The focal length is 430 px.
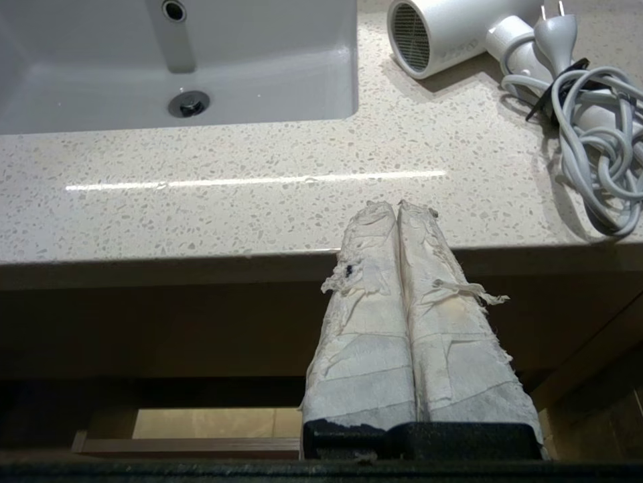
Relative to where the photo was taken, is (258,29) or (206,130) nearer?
(206,130)

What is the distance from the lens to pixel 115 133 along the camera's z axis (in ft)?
1.252

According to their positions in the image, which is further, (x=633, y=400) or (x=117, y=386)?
(x=117, y=386)

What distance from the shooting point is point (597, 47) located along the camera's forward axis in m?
0.388

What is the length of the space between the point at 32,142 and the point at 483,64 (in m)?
0.401

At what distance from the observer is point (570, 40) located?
303 millimetres

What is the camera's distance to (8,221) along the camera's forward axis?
337 millimetres

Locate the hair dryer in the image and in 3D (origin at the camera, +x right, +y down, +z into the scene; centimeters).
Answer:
(456, 31), at (10.9, -17.0, 33.9)

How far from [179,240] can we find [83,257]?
66 mm

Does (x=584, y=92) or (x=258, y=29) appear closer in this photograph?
(x=584, y=92)

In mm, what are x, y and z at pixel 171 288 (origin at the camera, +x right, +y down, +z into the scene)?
(-127, 40, 380)

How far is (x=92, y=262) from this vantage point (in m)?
0.312

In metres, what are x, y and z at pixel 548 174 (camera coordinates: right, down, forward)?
(0.170, -0.050, 0.309)

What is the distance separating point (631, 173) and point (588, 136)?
1.53 inches

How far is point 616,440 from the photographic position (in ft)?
1.839

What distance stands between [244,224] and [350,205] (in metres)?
0.077

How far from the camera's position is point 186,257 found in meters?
0.304

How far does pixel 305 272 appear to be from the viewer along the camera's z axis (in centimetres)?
30.9
